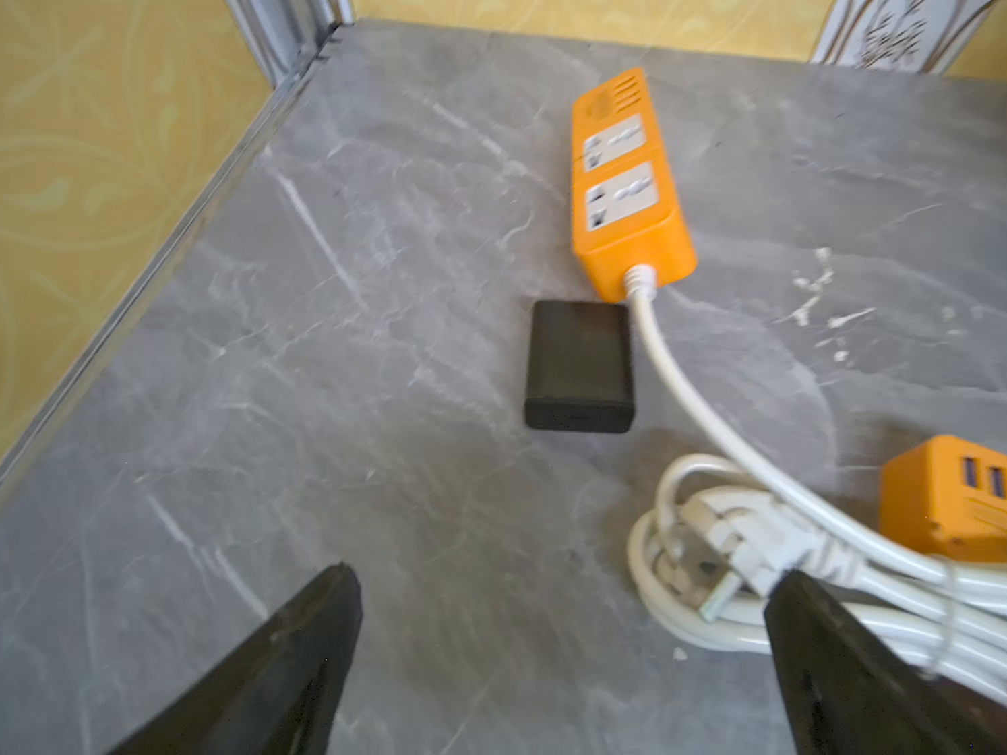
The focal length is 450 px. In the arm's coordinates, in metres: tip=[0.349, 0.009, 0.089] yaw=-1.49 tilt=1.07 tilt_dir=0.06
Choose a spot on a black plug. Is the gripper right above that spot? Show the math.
Black plug: at (577, 366)
Going straight down, the gripper lands at: (550, 625)
Offset right in the image ≈ 0.010 m
Offset up in the image ≈ 0.088 m
Image right, in the arm's axes = (cos(yaw), sin(yaw)) = (cos(-1.49), sin(-1.49)) = (0.081, -0.997)
Image up, in the arm's axes = (-sin(yaw), cos(yaw)) = (0.997, 0.081)
Move = offset right * image right + offset up * image up = 0.010 * (0.081, -0.997) + 0.088 * (0.997, 0.081) = (0.089, -0.003) m
New position = tip + move = (0.349, 0.009) + (0.089, -0.003) = (0.438, 0.006) m
Length of the move = sqrt(0.089^2 + (-0.003)^2) = 0.089 m
Lined up (within 0.02 m)? 0.089 >= 0.02, so no
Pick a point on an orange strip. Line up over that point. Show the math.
Orange strip: at (638, 253)
Going straight down, the gripper lands at: (550, 625)
Offset right in the image ≈ 0.038 m
Offset up in the image ≈ 0.132 m
Image right, in the arm's axes = (cos(yaw), sin(yaw)) = (cos(-1.49), sin(-1.49)) = (0.081, -0.997)
Image up, in the arm's axes = (-sin(yaw), cos(yaw)) = (0.997, 0.081)
Move = offset right * image right + offset up * image up = 0.038 * (0.081, -0.997) + 0.132 * (0.997, 0.081) = (0.135, -0.027) m
New position = tip + move = (0.349, 0.009) + (0.135, -0.027) = (0.484, -0.018) m
Length of the move = sqrt(0.135^2 + (-0.027)^2) = 0.138 m
Already lined up (within 0.02 m)? 0.138 >= 0.02, so no
